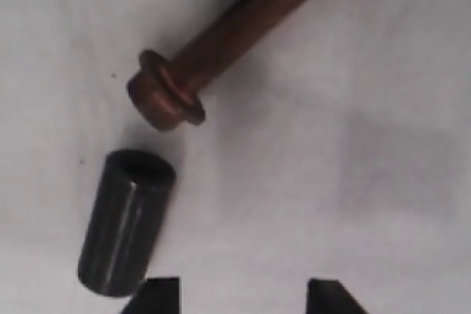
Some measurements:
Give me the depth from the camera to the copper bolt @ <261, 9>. 0.131 metres
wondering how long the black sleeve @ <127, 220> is 0.039 metres
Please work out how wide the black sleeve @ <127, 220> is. 0.018 metres
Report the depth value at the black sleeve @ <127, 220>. 0.151 metres
